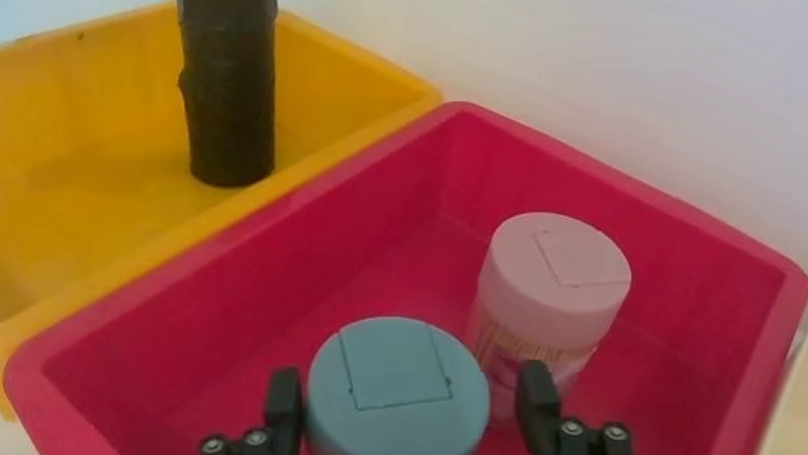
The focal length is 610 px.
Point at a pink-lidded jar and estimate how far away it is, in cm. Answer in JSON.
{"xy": [553, 292], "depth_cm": 19.8}
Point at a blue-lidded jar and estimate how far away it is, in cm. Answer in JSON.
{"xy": [395, 405], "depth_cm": 15.4}
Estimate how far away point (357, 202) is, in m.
0.270
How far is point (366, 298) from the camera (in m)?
0.290
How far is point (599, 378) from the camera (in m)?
0.269
